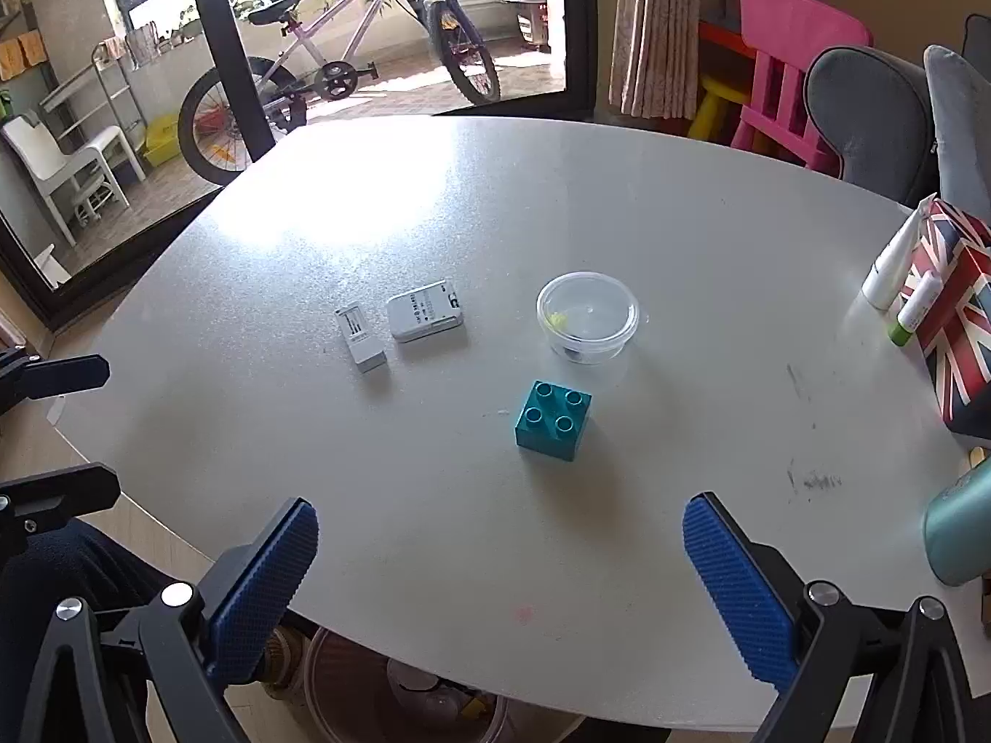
Question: If the teal toy brick at (552, 421) stays put, does the bicycle need a nudge closer to the camera or farther from the camera to meet it?
Answer: closer

Question: In terms of the image's left and right, which way does the bicycle go to reach the teal toy brick at (552, 421)?
Answer: right

Question: Which vertical direction in the image is the bicycle from the teal toy brick at (552, 421)? Answer up or down.
Answer: up

Question: If the fingers spread to 2 centimeters, is the teal toy brick at (552, 421) too wide for them? True or false?
Answer: true

